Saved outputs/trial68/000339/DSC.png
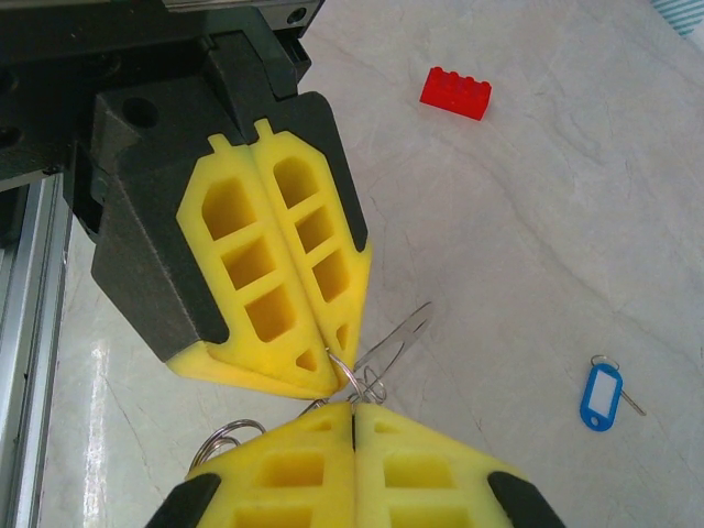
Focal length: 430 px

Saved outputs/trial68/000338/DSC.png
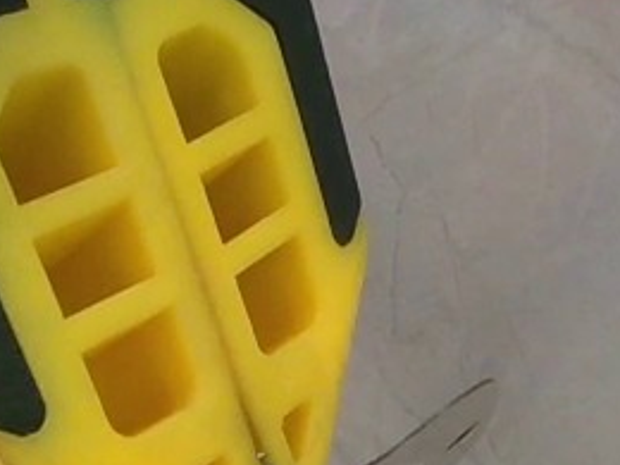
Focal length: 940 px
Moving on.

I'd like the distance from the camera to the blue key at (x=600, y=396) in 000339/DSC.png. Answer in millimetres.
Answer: About 294 mm.
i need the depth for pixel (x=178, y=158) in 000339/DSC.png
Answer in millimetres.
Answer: Around 78 mm.
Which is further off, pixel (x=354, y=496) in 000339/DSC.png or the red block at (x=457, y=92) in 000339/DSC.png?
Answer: The red block at (x=457, y=92) in 000339/DSC.png is more distant.
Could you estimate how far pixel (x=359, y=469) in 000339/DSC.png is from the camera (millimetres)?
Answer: 65 mm from the camera.
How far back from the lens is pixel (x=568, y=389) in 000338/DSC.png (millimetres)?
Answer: Roughly 314 mm.
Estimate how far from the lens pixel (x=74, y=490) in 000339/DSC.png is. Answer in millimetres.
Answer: I'd say 232 mm.
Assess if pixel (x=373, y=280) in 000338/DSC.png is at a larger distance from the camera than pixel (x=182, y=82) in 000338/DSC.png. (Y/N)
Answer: Y
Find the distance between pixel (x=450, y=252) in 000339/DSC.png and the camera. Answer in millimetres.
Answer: That's 342 mm.
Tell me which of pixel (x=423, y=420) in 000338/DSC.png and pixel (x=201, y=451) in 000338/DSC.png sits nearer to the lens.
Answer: Going with pixel (x=201, y=451) in 000338/DSC.png.
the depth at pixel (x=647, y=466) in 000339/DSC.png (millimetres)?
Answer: About 276 mm.
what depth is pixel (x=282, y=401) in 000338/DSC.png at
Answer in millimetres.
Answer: About 100 mm.
